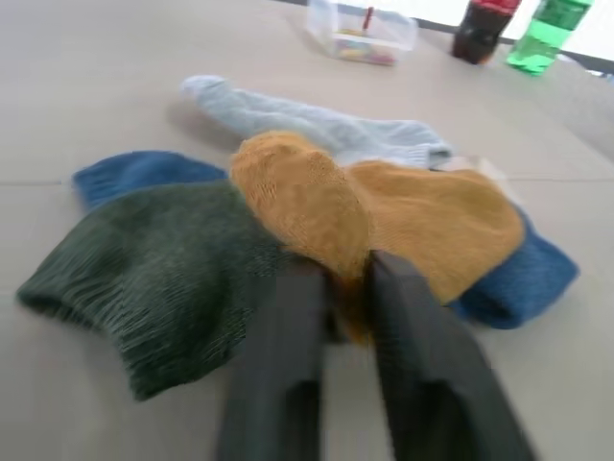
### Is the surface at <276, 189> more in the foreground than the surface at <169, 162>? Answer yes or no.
Yes

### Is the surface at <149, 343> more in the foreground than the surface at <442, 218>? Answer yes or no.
Yes

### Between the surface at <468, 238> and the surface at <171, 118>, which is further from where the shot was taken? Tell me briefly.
The surface at <171, 118> is farther.

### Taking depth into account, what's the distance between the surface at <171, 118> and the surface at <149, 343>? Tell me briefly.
Straight line: 17.2 cm.

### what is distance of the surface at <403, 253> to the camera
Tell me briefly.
Somewhere near 13.0 cm.

